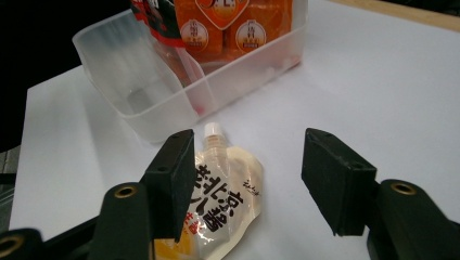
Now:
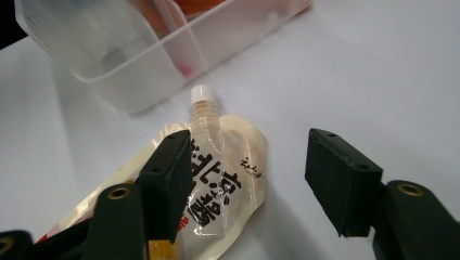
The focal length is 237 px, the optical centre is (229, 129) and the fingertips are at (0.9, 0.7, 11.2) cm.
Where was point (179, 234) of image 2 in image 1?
[194, 237]
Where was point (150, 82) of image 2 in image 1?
[172, 119]
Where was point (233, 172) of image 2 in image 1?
[237, 191]
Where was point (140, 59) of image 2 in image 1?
[167, 102]
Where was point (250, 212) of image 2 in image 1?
[249, 221]
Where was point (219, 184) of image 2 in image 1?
[226, 200]
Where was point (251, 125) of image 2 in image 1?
[251, 155]
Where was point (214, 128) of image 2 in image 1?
[222, 157]
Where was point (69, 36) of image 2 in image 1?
[107, 78]
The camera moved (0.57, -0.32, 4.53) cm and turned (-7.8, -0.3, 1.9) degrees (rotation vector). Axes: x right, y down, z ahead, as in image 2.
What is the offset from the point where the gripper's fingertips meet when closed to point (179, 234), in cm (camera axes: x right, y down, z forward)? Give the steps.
Match in image 1: (194, 237)
Lens distortion: small
With the camera's turn undone = (194, 237) rotated by (7.8, 0.3, -1.9) degrees = (200, 201)
Parallax in y = 201 - 234 = -33 px
Pixels from centre = 201 - 129 = 72 px
Depth = (focal length * move down - pixels from centre * move ahead) / parallax = (237 * (-0.32) - 72 * 4.53) / (-33) = (-75.84 - 326.16) / (-33) = -402 / (-33) = 12.2 cm
Right of the camera = (x - centre x) * depth / focal length = (179 - 229) * 12.2 / 237 = -2.6 cm
Down from the camera = (y - centre y) * depth / focal length = (234 - 129) * 12.2 / 237 = 5.4 cm
From the fingertips = (right, down, depth) - fingertips = (-2.6, 5.4, 12.2) - (0.9, 0.7, 11.2) = (-3.5, 4.7, 1.0) cm
Would the fingertips close on that exact spot? no
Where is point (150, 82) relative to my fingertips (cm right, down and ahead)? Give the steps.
Match in image 1: (172, 119)
Lens distortion: small
With the camera's turn undone = (172, 119) rotated by (7.8, 0.3, -1.9) degrees = (172, 88)
Parallax in x = 172 - 150 = 22 px
Pixels from centre = 172 - 229 = -57 px
Depth = (focal length * move right - pixels from centre * move ahead) / parallax = (237 * 0.57 - (-57) * 4.53) / 22 = (135.09 - (-258.21)) / 22 = 393.3 / 22 = 17.9 cm
Right of the camera = (x - centre x) * depth / focal length = (150 - 229) * 17.9 / 237 = -6.0 cm
Down from the camera = (y - centre y) * depth / focal length = (82 - 129) * 17.9 / 237 = -3.5 cm
From the fingertips = (right, down, depth) - fingertips = (-6.0, -3.5, 17.9) - (0.9, 0.7, 11.2) = (-6.9, -4.2, 6.7) cm
Would the fingertips close on that exact spot? no
